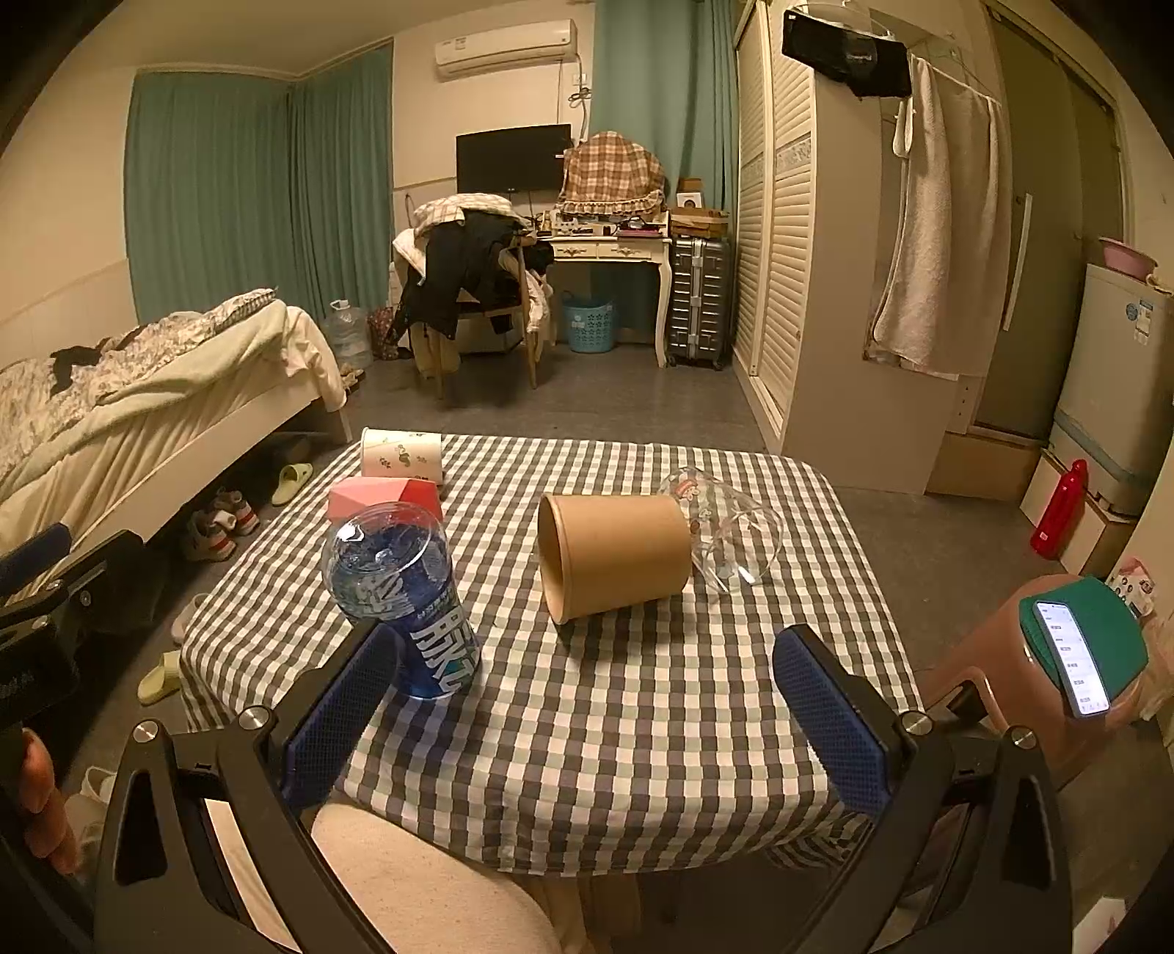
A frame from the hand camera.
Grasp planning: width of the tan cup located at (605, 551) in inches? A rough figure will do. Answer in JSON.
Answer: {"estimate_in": 3}
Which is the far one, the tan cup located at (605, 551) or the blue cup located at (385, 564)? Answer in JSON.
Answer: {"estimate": "tan cup"}
